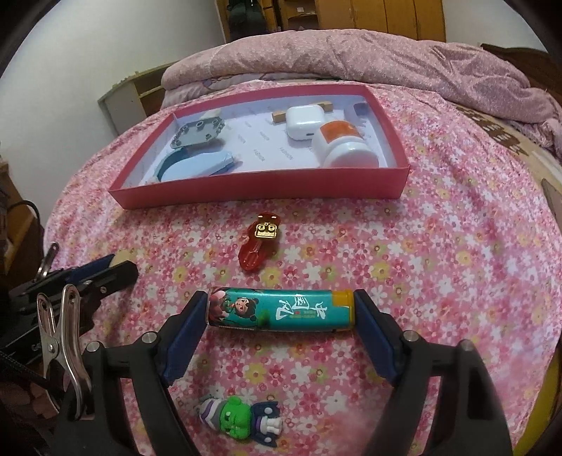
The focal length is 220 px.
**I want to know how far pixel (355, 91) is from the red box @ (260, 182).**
19.2 cm

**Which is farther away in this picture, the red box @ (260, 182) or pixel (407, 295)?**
The red box @ (260, 182)

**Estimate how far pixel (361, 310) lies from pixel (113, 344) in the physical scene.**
18.2 cm

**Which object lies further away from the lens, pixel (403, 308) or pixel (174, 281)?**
Pixel (174, 281)

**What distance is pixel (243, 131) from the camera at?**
23.0 cm

